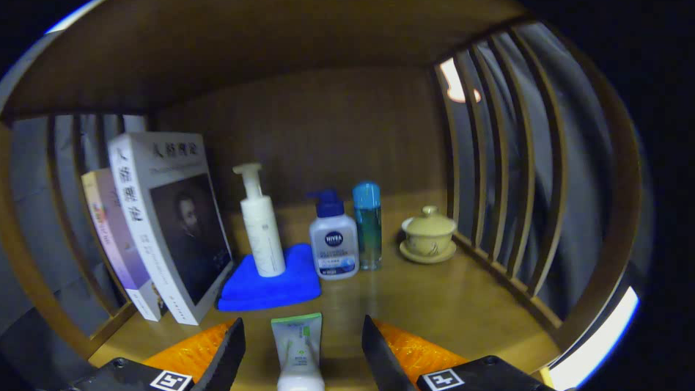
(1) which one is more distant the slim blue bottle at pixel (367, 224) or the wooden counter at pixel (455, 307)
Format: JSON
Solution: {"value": "slim blue bottle"}
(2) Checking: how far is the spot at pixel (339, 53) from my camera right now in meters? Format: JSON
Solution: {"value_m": 0.306}
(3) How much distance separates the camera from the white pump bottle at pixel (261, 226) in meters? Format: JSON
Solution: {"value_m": 0.293}
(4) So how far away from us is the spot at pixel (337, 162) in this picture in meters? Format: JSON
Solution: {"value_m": 0.394}
